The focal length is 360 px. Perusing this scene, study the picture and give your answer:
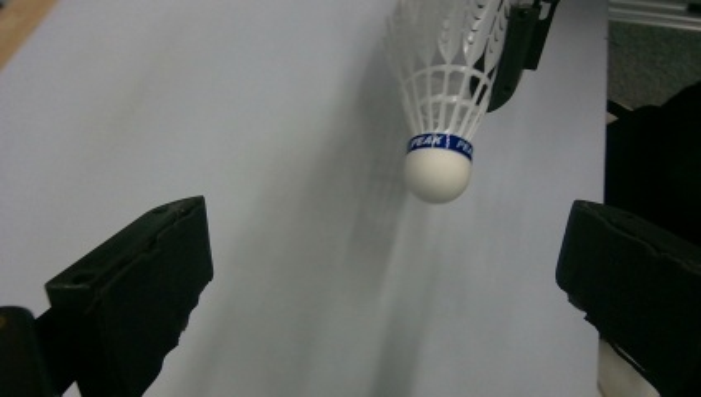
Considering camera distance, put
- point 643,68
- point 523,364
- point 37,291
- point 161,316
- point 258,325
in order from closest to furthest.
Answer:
point 161,316 < point 523,364 < point 258,325 < point 37,291 < point 643,68

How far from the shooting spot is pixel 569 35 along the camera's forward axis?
0.890ft

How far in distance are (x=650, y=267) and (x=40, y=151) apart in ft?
1.217

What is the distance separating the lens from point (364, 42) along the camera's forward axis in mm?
289

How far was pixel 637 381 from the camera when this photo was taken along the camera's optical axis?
208mm

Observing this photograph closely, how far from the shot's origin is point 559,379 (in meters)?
0.186

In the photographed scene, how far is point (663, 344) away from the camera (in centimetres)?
6.5

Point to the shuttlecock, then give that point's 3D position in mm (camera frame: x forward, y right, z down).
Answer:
(440, 100), at (134, 34, -37)

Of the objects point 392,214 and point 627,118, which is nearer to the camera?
point 392,214

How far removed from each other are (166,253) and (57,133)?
298 mm

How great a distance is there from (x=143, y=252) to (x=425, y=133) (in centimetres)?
10.2

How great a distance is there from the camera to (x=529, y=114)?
9.79 inches

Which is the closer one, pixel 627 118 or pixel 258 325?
pixel 258 325

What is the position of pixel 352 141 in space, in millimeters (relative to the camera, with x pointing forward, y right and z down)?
(254, 2, -41)

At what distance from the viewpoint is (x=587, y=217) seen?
0.264 feet

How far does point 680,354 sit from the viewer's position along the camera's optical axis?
6.2 cm

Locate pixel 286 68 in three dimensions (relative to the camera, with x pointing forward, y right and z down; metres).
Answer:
(0.286, -0.051, -0.104)

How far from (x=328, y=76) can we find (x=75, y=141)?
20.5 cm
